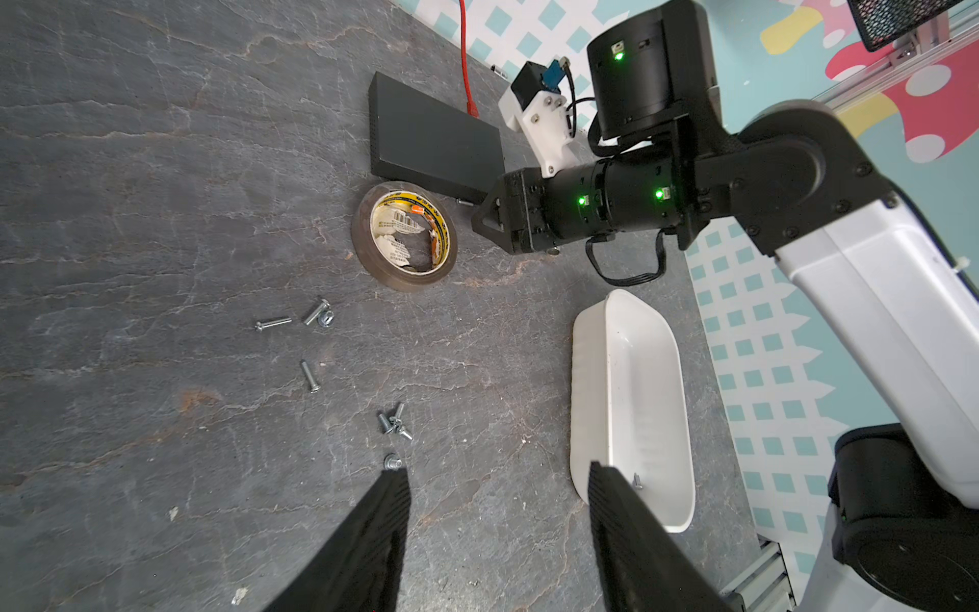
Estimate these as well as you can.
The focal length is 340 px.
Gripper fingertips — closer to the white storage box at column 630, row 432 or the tape roll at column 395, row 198?
tape roll

Should the end effector go left or right so it's aligned with the long screw at column 314, row 385?
left

Forward distance along the approach axis, fingertips to the long screw at column 314, row 385, in centimetres? Number only.
13.5

